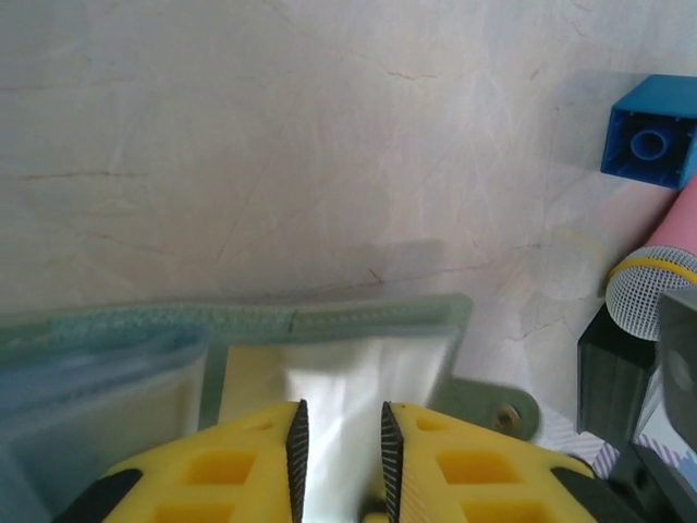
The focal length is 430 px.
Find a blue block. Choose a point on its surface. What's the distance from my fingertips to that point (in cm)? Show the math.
Where the fingertips would meet: pixel (345, 424), depth ≈ 9.3 cm
Blue block: pixel (651, 136), depth ≈ 17.6 cm
Forward = object depth − fingertip depth = 17.6 − 9.3 = 8.3 cm
Right of the fingertips ≈ 12.8 cm
Down from the fingertips ≈ -8.8 cm
Straight-line distance = √(forward² + right² + down²) = √(8.3² + 12.8² + (-8.8)²) = 17.6 cm
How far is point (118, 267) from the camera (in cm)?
7.3
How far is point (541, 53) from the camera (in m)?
0.13
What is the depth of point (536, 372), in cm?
24.8
